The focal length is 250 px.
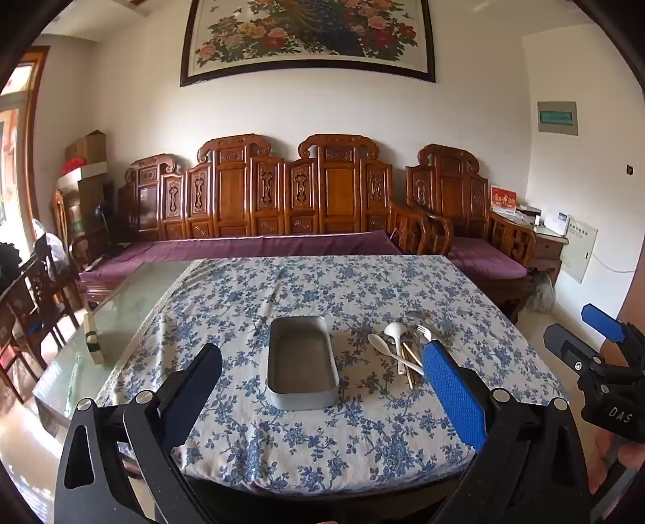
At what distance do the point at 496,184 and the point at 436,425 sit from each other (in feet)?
6.37

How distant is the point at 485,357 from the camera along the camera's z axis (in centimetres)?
46.5

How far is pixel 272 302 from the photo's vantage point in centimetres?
67.9

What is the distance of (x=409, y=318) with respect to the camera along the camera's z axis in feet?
2.03

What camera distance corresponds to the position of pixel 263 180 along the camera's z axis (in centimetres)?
146.9

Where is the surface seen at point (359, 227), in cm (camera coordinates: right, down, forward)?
(24.1, -29.9, 155.9)

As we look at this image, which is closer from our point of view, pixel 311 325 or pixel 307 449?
pixel 307 449

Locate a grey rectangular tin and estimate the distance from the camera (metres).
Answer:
(302, 361), 0.487 metres

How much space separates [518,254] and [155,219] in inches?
99.00

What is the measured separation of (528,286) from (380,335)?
126.0 cm

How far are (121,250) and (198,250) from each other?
705 millimetres

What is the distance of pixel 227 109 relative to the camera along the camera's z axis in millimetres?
1299

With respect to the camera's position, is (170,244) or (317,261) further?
(170,244)

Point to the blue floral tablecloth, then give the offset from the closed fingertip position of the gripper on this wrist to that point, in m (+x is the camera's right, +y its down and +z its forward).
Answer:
[322, 443], offset (0.001, 0.232, 0.194)

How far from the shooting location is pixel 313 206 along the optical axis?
1.52m

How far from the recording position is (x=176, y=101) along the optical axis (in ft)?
3.99

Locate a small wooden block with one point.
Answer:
(94, 339)

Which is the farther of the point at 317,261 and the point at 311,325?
the point at 317,261

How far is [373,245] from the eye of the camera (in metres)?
1.36

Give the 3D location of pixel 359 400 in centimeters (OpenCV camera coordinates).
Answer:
(6.7, 22.7, 40.2)

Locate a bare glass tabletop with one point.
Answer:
(121, 315)
